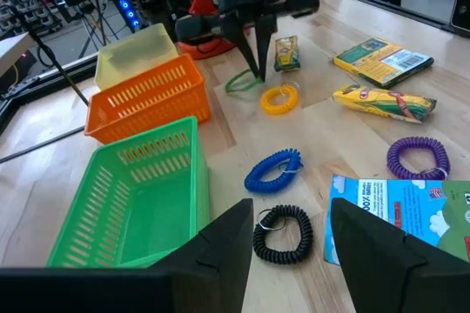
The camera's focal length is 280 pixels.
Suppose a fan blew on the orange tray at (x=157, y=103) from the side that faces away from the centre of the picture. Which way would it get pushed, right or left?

right

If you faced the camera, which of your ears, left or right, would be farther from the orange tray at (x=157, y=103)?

left

